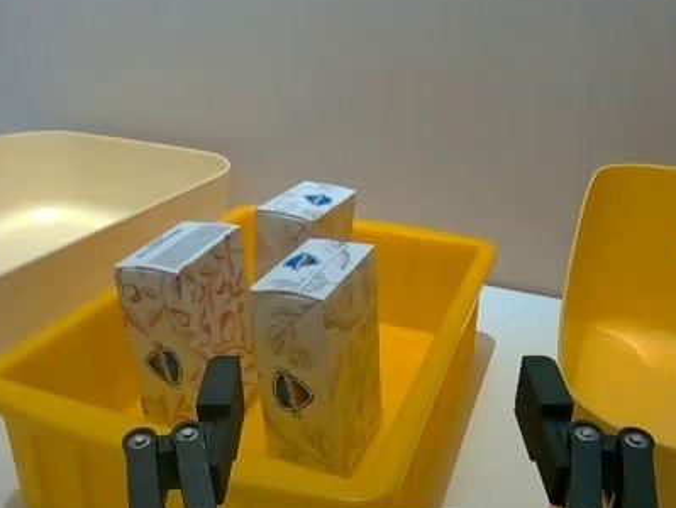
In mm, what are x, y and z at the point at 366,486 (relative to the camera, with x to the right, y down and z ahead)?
(9, 77, 220)

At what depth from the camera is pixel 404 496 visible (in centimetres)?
26.9

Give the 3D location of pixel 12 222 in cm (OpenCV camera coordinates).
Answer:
(-29.9, -2.9, 61.1)

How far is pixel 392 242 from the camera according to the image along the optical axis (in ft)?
1.41

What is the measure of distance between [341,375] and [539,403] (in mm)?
140

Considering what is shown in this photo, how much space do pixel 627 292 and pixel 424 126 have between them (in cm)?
18.5

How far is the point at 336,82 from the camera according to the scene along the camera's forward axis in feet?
1.67

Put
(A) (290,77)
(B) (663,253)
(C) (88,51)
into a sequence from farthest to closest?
(C) (88,51)
(A) (290,77)
(B) (663,253)

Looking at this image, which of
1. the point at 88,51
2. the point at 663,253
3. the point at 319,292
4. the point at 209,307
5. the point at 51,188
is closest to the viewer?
the point at 319,292

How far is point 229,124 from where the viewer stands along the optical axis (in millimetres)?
562

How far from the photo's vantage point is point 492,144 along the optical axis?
48.2 centimetres

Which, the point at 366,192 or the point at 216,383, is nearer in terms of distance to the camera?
the point at 216,383

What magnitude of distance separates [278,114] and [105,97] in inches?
6.94

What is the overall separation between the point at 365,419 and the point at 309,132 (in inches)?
10.86

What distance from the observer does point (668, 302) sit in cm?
43.1

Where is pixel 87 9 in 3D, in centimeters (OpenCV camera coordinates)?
(-21.8, -21.3, 57.3)

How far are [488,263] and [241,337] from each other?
0.15m

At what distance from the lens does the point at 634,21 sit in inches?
16.47

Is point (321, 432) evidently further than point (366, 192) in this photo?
No

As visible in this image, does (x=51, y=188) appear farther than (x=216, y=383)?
Yes

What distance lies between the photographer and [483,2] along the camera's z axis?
447mm

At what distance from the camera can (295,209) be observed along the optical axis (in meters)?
0.37

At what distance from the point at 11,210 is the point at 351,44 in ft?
1.17
